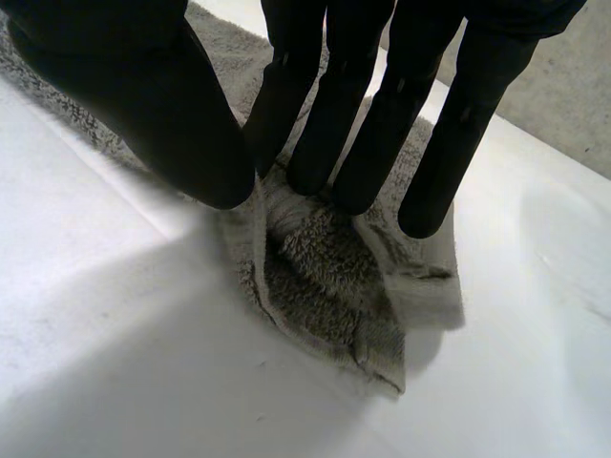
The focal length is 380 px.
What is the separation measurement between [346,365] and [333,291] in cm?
2.7

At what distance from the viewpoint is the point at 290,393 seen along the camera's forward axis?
107mm

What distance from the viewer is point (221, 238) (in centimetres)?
13.7

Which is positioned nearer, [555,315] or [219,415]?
[219,415]

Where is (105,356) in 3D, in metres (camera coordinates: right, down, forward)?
(-0.051, 0.034, 0.097)

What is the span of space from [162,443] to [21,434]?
0.096 ft

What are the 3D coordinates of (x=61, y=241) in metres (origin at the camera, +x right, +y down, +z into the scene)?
(-0.074, 0.005, 0.114)

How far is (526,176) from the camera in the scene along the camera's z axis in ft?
1.15

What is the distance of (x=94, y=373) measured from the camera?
0.09 meters

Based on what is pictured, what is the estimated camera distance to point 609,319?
20.3 centimetres

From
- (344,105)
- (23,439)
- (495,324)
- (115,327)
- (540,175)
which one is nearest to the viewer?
(23,439)

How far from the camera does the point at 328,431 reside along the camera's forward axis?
0.340 ft

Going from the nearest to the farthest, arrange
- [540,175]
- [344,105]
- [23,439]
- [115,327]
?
[23,439]
[115,327]
[344,105]
[540,175]

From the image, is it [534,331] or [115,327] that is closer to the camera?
[115,327]

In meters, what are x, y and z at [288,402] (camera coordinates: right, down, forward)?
(-0.004, 0.050, 0.105)

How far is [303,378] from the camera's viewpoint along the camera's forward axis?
4.39 inches

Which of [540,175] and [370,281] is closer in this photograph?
[370,281]

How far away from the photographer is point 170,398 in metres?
0.10

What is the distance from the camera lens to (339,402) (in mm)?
111

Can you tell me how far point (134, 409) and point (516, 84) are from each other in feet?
1.94

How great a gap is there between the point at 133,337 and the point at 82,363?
0.01m

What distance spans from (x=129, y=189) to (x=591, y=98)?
0.57 metres

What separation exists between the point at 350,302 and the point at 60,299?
0.299 feet
